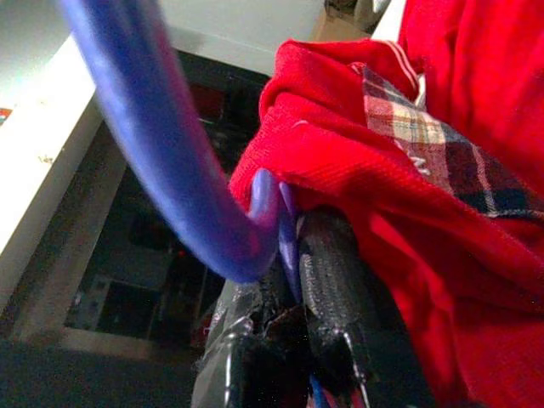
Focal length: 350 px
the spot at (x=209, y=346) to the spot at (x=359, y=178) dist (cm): 4.6
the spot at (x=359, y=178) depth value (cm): 7.7
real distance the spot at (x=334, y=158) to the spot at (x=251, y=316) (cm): 3.8
